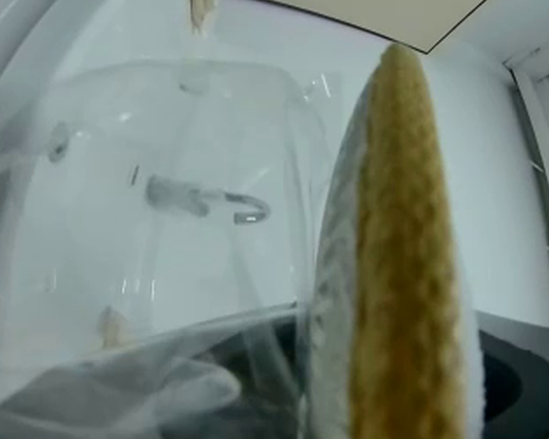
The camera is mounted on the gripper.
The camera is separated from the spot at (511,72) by 47.7 inches.
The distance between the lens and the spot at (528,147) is 45.2 inches.
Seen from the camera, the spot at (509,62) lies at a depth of 45.0 inches.
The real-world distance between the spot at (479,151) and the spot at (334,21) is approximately 36.5 inches.
